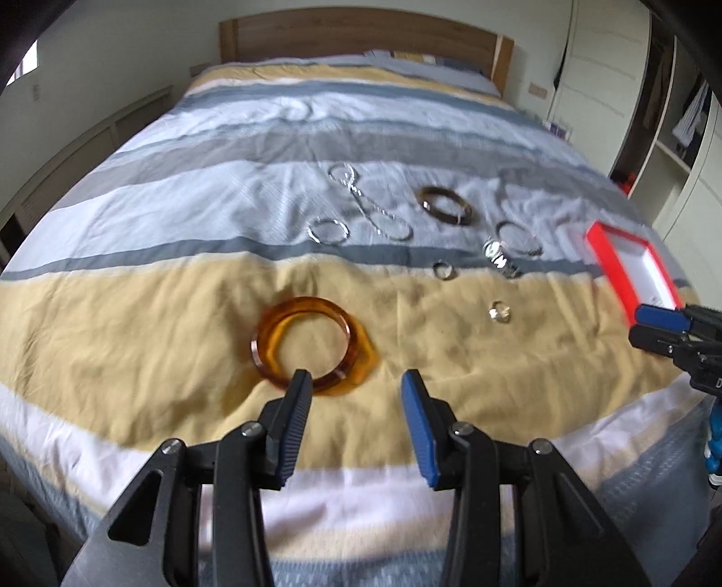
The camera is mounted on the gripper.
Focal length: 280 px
Operator: Depth estimate for pixel column 387, row 244, please.
A. 6.5 cm
B. 26.4 cm
C. 3.3 cm
D. 13.2 cm
Robot: B
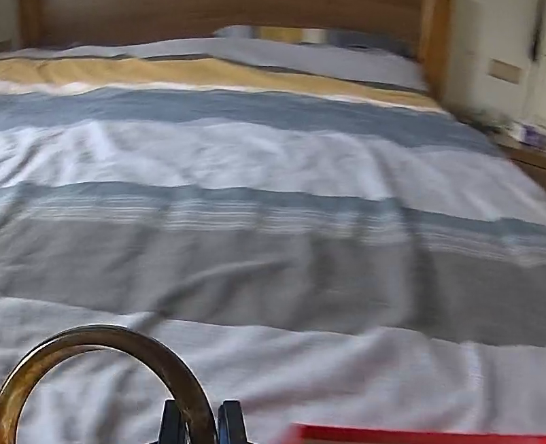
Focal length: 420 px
Operator: Depth estimate for pixel column 114, row 291, please.
A. 37.4 cm
B. 146.1 cm
C. 73.9 cm
D. 288.6 cm
Robot: A
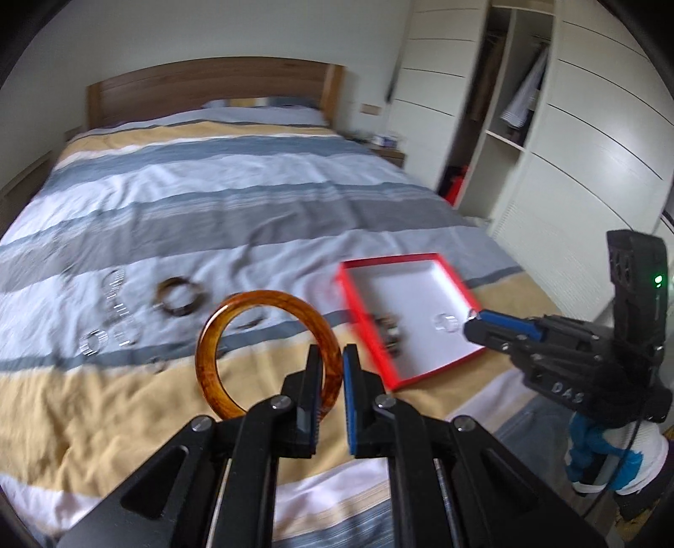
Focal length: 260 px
Operator: Depth estimate for pixel column 166, row 171, please.
A. 65.9 cm
B. 110.7 cm
C. 185.9 cm
D. 39.2 cm
Robot: A
